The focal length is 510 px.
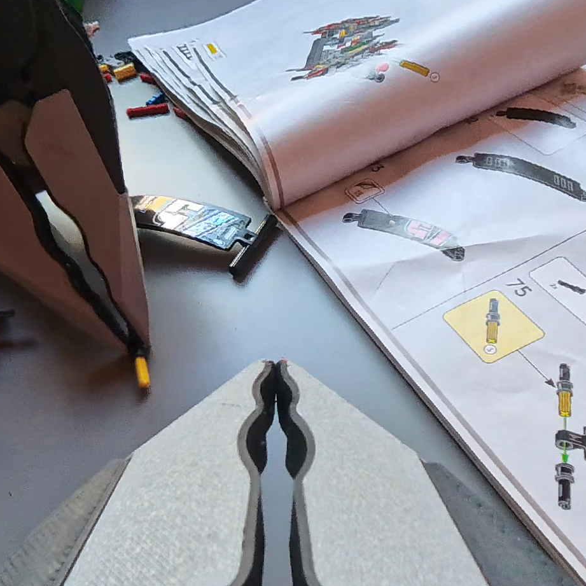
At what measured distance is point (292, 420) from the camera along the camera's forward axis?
0.104m

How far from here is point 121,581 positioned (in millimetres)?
64

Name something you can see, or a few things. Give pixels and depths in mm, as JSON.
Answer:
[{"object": "black-and-yellow pin", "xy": [141, 372], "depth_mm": 218}]

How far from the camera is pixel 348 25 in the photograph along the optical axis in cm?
40.0

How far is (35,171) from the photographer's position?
21.5 cm

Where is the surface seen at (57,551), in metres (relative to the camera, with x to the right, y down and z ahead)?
(-0.035, 0.039, 0.068)

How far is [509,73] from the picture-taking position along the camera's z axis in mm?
292

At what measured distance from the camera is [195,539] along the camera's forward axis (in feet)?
0.235

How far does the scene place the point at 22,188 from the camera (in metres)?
0.215

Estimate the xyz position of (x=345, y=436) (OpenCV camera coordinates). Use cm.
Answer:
(1.0, 3.0, 9.9)

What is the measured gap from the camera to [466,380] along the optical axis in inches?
7.49

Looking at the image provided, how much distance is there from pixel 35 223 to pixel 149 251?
0.077m
